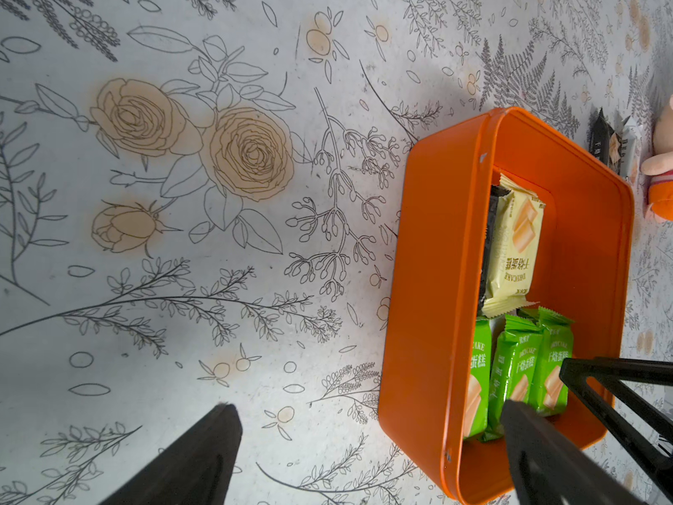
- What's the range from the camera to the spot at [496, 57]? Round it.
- Looks like 8 in.
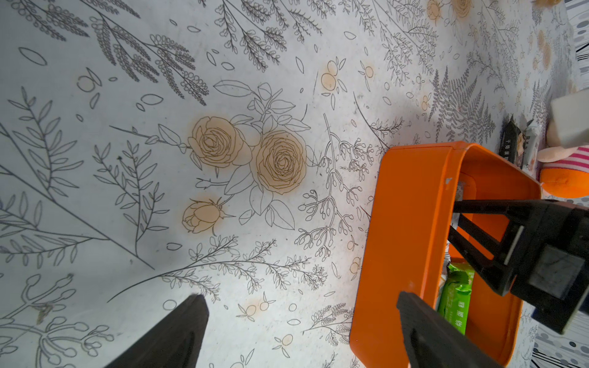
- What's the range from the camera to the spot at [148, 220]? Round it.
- Looks like 4 in.
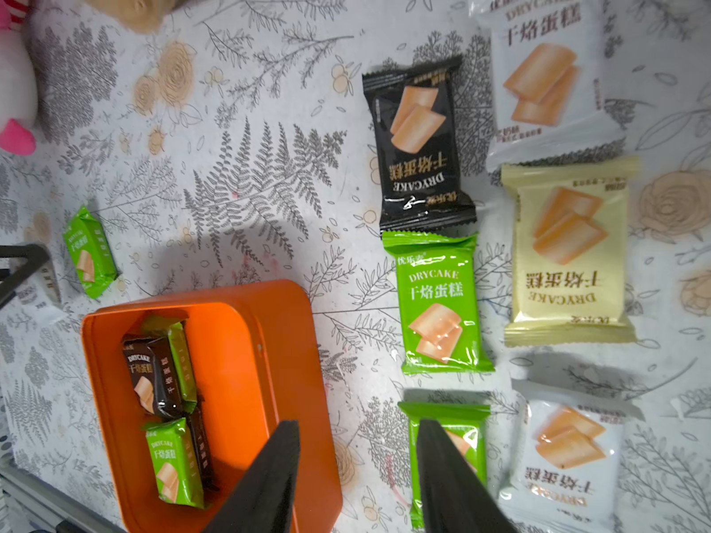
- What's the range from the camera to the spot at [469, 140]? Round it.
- Looks like 6 in.
